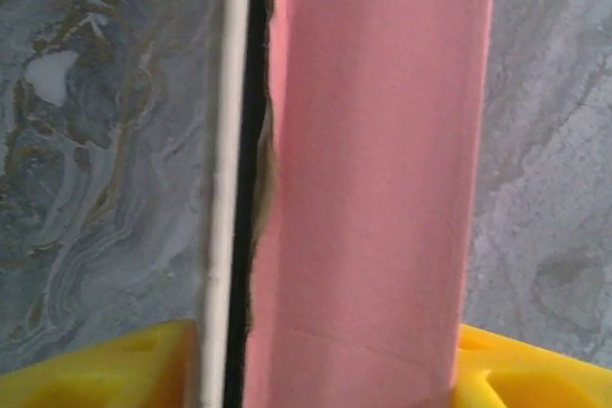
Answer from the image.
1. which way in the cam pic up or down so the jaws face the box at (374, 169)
To point right at the box at (374, 169), the image-frame shift for the gripper is up.
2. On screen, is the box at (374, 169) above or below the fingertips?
In the photo, the box at (374, 169) is above the fingertips.
